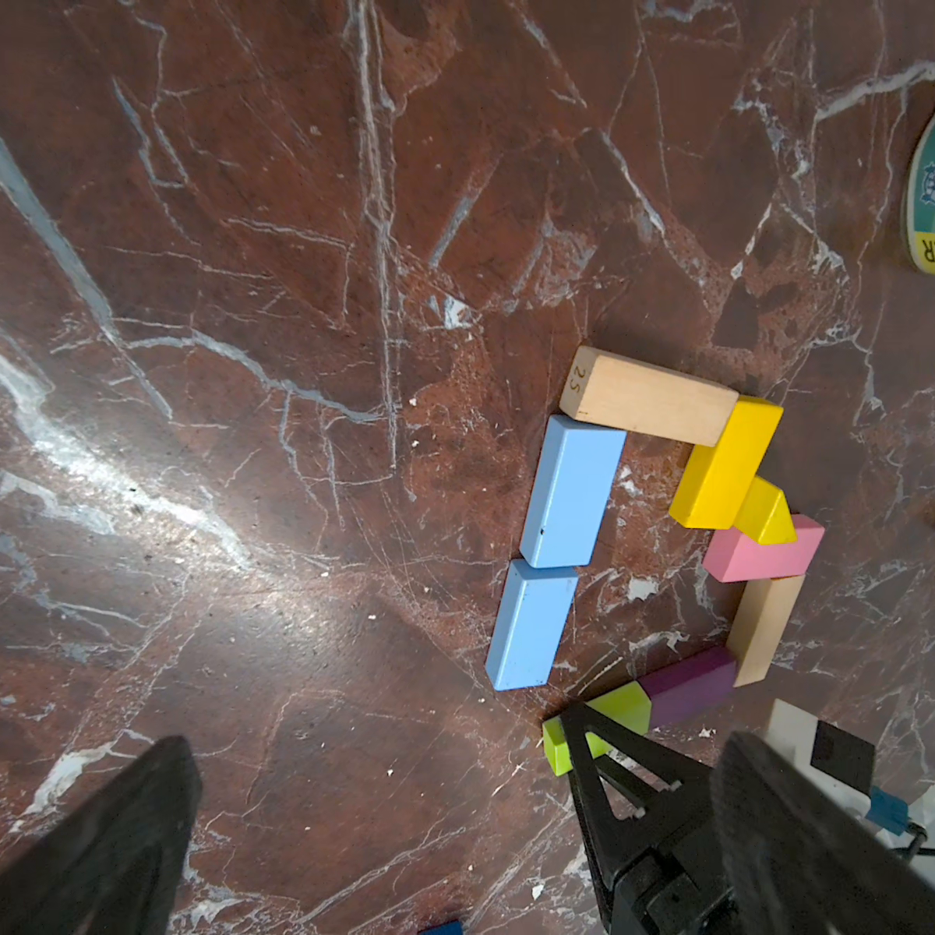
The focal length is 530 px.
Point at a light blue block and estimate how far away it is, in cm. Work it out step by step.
Location: (581, 449)
Opposite edges: (551, 567), (588, 424)
Size in pixels = √((588 − 551)² + (567 − 424)²) = 148 px
Physical size ≈ 6.1 cm
Depth = focal length × physical size / size in pixels = 530 × 6.1 / 148 = 21.8 cm
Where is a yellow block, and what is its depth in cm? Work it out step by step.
Location: (721, 469)
Opposite edges: (698, 528), (751, 397)
Size in pixels = √((751 − 698)² + (528 − 397)²) = 141 px
Physical size ≈ 6.0 cm
Depth = focal length × physical size / size in pixels = 530 × 6.0 / 141 = 22.6 cm
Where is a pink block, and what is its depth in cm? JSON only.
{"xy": [737, 559], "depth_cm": 26.7}
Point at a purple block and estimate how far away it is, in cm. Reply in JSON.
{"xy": [690, 686], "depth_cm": 30.3}
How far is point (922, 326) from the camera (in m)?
0.263
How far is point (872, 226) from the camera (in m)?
0.227
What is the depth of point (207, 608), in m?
0.200
